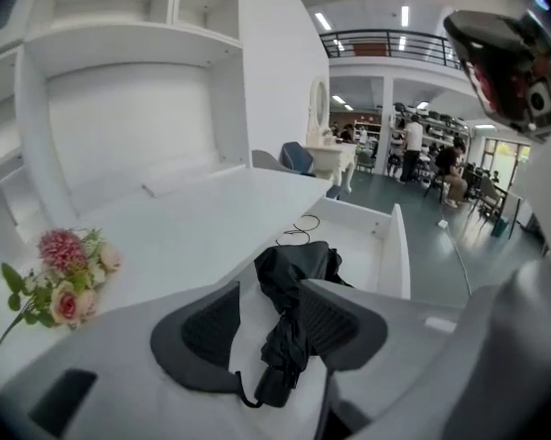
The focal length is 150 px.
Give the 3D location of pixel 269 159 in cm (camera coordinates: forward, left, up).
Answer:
(102.6, 4.2, 44.2)

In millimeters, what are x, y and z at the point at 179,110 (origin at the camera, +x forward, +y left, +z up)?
(481, 418, 472)

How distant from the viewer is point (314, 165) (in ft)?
4.99

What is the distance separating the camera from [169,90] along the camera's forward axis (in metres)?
0.41

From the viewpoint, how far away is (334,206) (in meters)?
0.47

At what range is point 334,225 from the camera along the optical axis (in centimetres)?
48.7

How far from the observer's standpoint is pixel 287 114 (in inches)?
43.76

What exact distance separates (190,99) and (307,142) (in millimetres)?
1328

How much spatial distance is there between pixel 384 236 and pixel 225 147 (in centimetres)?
76.1

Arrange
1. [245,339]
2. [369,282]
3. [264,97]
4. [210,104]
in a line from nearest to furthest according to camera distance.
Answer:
[245,339]
[369,282]
[210,104]
[264,97]

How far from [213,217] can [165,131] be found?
0.53 meters

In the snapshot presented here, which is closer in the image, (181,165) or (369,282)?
(369,282)

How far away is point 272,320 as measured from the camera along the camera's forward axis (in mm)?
264

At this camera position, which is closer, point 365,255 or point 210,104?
point 365,255

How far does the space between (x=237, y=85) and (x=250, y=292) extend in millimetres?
726

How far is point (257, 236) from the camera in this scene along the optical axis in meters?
0.25

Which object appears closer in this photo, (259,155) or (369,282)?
(369,282)

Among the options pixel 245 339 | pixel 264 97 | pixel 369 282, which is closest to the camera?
pixel 245 339

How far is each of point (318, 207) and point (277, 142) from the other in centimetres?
85.9

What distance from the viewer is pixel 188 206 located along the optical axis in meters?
0.33

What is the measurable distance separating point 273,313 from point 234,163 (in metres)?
0.62

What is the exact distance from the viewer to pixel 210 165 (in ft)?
2.13

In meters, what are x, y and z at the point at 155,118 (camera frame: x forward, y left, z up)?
(0.419, 0.482, 0.402)
